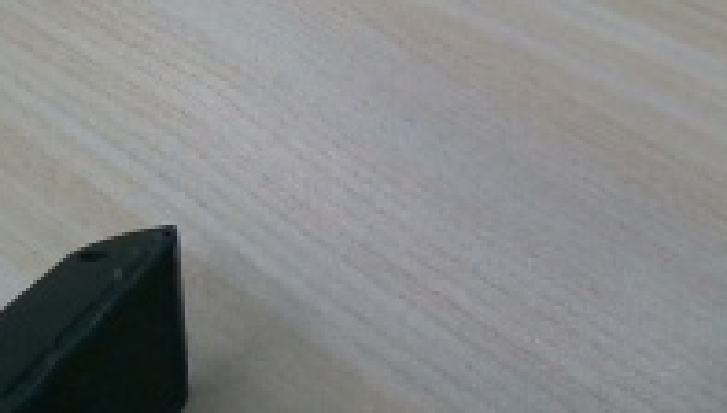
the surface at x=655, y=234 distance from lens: 11 centimetres
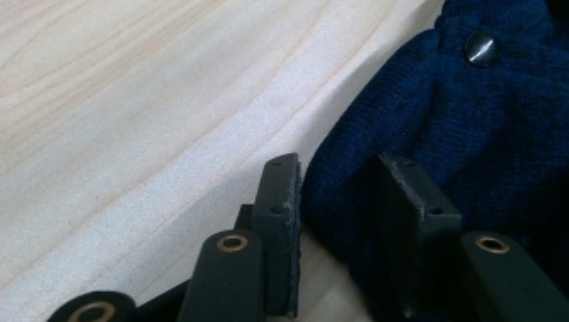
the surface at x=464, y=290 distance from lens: 6 centimetres
